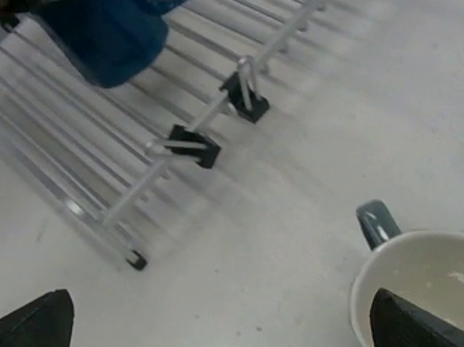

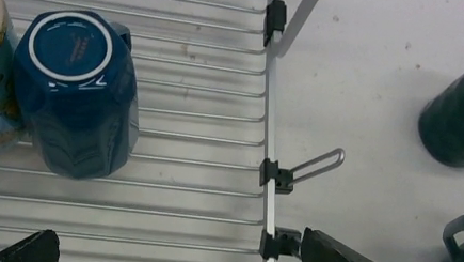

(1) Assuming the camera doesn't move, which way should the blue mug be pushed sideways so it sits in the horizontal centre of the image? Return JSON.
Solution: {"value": "right"}
